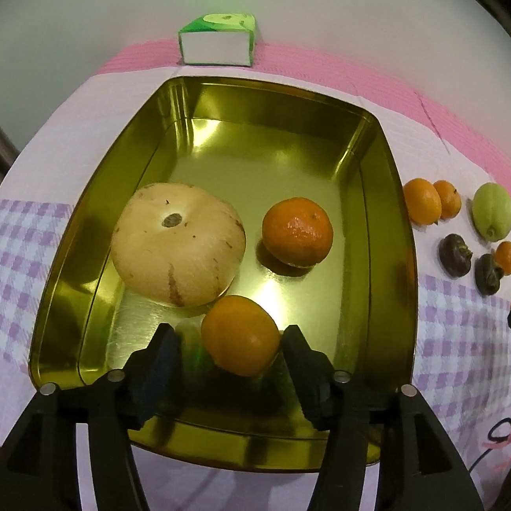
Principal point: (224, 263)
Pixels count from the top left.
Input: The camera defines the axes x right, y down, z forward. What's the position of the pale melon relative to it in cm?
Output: (-2.0, -0.9, 9.6)
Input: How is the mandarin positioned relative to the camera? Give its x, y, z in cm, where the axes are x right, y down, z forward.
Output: (3.6, -1.7, 11.8)
